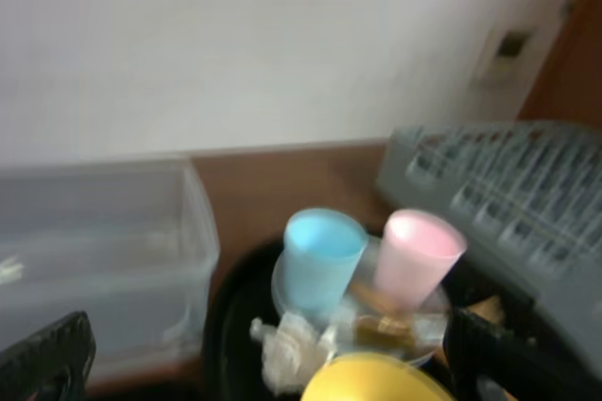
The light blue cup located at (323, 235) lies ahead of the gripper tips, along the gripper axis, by 256 millimeters.
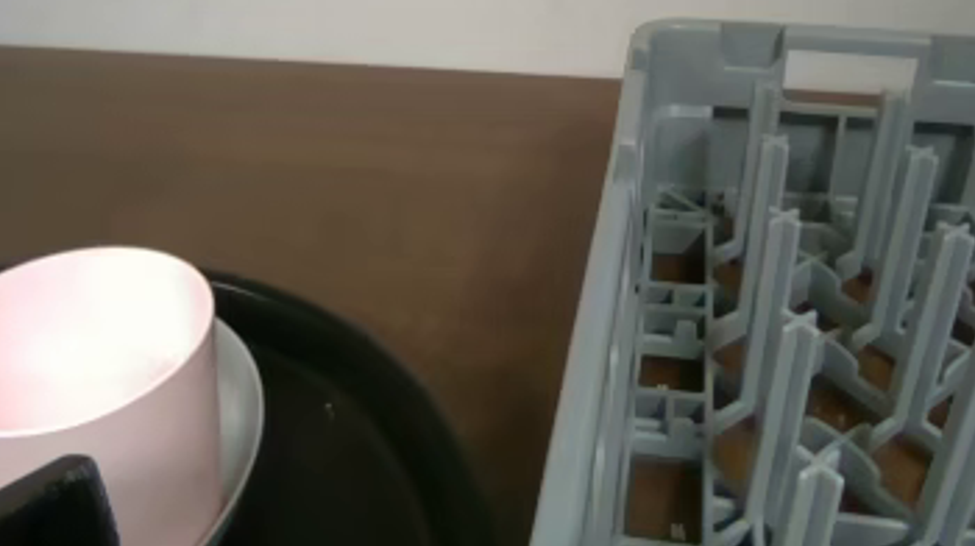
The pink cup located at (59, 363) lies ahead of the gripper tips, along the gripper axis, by 154 millimeters.
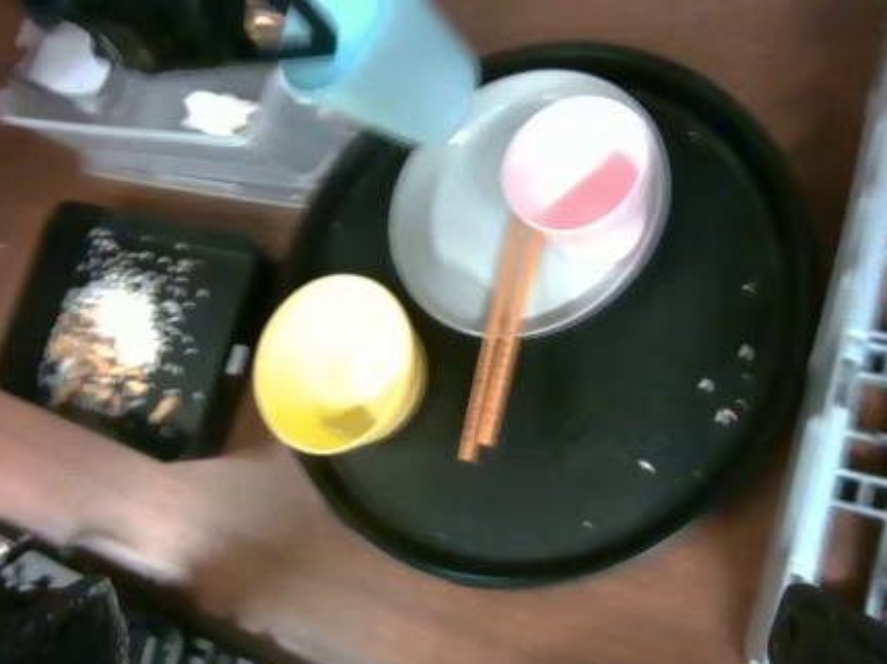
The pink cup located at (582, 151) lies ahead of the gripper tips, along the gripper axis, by 333 millimeters.
